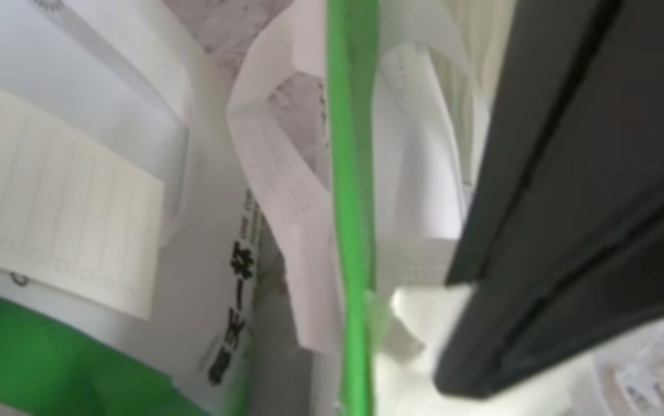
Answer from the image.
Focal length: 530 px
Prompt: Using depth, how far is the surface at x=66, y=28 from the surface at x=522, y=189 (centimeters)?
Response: 24.5 cm

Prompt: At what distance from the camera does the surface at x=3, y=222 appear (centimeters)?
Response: 19.2 cm

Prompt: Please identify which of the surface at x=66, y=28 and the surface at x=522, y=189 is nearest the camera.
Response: the surface at x=522, y=189

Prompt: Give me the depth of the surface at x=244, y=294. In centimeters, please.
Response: 32.3 cm

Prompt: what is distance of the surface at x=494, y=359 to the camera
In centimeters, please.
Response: 8.6 cm

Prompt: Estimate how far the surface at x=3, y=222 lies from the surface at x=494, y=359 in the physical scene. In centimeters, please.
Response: 17.8 cm

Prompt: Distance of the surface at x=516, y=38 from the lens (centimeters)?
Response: 7.6 cm

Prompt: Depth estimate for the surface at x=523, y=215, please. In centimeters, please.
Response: 7.5 cm

